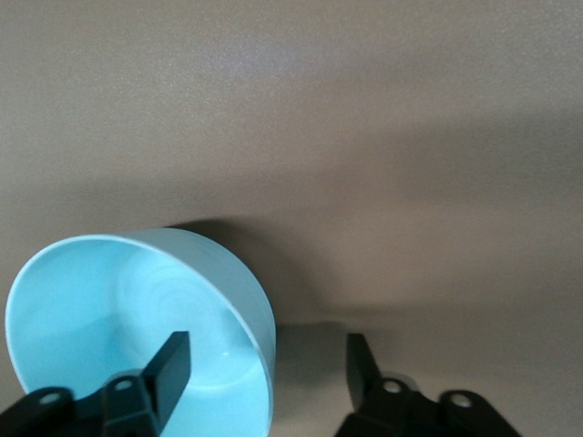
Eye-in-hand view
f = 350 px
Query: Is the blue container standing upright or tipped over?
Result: Tipped on its side.
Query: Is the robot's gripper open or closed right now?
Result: It's open.
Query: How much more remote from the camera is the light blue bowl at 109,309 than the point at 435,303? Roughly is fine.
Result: By about 3 cm.
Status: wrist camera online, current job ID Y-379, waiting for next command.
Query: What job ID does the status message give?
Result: The job ID is Y-379.
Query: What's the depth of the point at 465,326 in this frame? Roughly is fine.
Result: 15 cm.
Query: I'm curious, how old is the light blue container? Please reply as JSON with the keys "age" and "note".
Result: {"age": null, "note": "The photo can't show how old the container is."}
